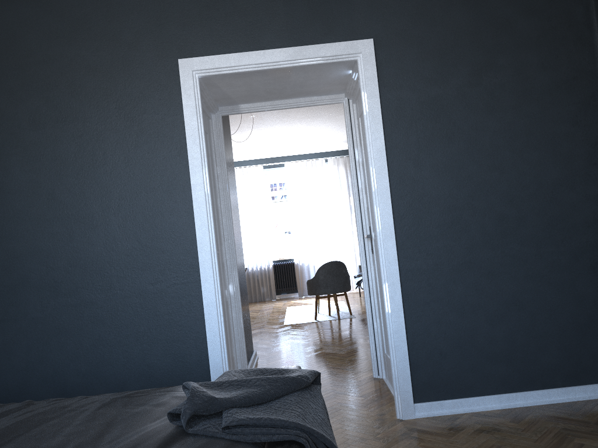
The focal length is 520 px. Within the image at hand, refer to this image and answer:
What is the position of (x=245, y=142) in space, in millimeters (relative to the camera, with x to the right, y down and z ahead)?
(-957, -1607, 9274)

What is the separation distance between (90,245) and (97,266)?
134mm

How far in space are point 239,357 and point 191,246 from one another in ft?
4.16

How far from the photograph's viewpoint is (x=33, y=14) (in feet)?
10.3

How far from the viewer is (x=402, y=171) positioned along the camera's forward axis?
3115 mm

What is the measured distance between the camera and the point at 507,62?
313cm

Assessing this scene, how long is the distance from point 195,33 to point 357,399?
2589 millimetres

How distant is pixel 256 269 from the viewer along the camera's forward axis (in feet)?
34.7

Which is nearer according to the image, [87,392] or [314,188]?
[87,392]

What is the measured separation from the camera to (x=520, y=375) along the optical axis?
10.1ft

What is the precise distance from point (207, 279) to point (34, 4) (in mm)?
1966

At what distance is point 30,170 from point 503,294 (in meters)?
2.94

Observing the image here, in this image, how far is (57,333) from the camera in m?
3.09

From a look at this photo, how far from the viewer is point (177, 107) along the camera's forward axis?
3122mm

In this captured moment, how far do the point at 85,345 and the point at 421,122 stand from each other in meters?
2.42

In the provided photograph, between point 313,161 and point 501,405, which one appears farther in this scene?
point 313,161

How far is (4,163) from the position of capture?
10.2 ft

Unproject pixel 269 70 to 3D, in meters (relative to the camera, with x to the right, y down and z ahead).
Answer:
(-0.19, -1.04, 3.33)

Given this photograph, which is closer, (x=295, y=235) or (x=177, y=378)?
(x=177, y=378)

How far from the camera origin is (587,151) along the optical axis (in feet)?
10.2

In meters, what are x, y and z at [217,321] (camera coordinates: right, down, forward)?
(-0.48, 0.53, 3.06)
